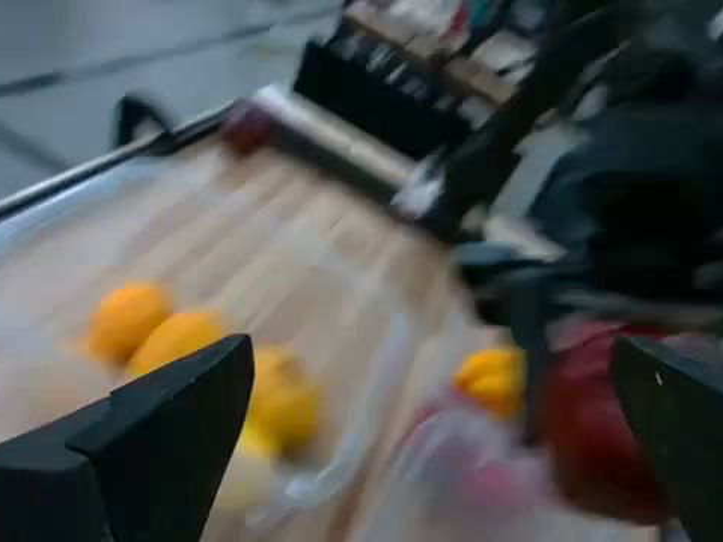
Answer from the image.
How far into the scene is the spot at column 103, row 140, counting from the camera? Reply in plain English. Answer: Around 2095 millimeters.
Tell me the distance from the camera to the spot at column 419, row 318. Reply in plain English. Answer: Roughly 622 millimeters from the viewpoint.
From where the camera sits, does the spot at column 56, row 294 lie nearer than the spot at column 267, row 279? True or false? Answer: true
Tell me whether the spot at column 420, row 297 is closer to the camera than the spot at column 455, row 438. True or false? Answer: false
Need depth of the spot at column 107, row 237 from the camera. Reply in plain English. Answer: Roughly 528 millimeters.
